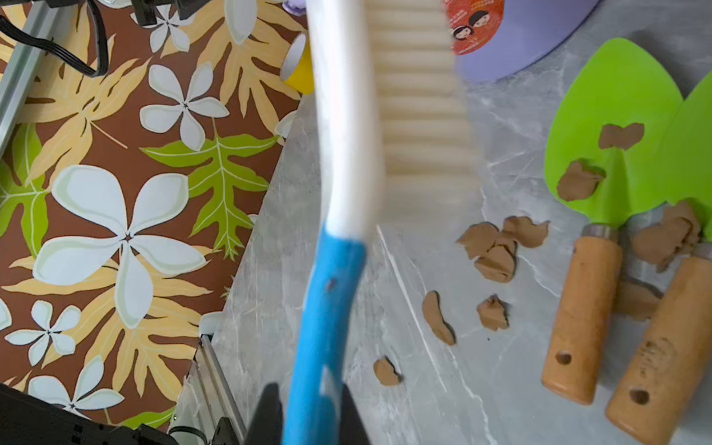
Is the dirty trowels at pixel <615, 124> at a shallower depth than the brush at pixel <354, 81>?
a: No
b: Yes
a
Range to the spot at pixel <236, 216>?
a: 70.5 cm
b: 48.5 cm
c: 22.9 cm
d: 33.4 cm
a
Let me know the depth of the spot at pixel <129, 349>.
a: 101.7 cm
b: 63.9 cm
b
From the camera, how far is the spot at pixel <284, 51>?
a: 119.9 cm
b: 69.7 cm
b
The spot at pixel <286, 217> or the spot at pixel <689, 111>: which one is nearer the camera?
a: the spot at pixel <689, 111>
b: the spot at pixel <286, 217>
a
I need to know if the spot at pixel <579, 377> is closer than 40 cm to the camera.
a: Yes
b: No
a
